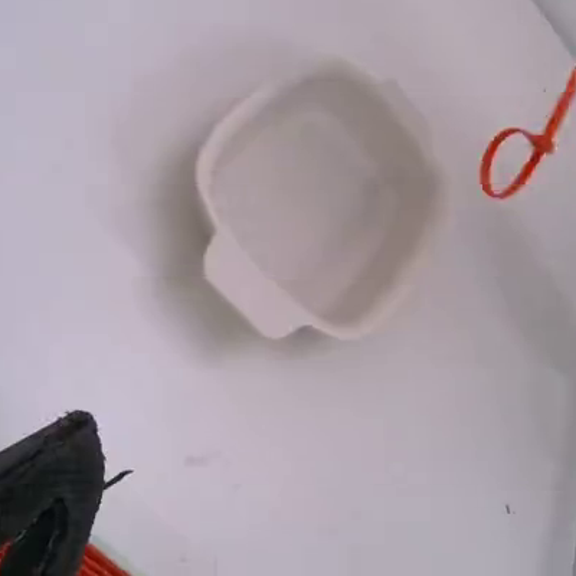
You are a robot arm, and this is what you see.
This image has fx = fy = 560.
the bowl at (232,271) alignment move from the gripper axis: 0.069 m left and 0.062 m down
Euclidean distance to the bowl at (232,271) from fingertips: 0.190 m
